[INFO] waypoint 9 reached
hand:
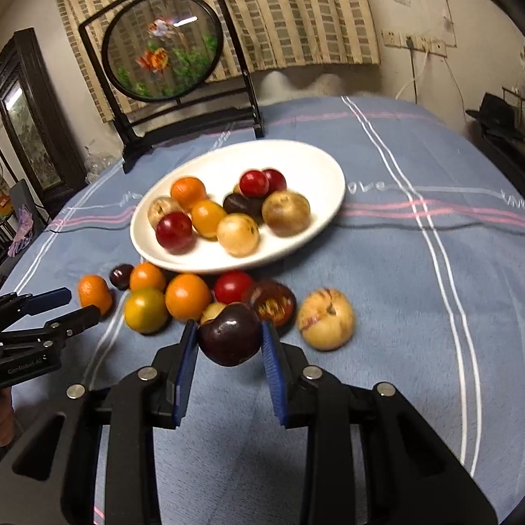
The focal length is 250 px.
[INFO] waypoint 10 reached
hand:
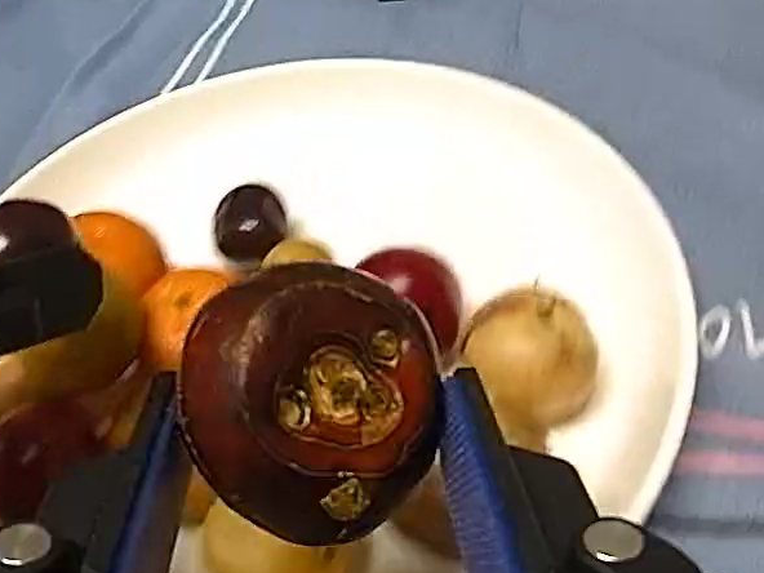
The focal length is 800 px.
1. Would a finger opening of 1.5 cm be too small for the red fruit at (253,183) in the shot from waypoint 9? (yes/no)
yes
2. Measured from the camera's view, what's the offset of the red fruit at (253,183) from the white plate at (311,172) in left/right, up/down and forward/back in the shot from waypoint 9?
7.9 cm to the left, 3.5 cm down, 5.0 cm back
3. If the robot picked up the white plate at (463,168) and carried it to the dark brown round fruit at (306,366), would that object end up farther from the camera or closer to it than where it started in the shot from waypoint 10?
closer
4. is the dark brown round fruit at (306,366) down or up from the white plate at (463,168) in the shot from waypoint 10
down
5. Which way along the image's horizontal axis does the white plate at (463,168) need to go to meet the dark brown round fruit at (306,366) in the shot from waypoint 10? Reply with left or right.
left
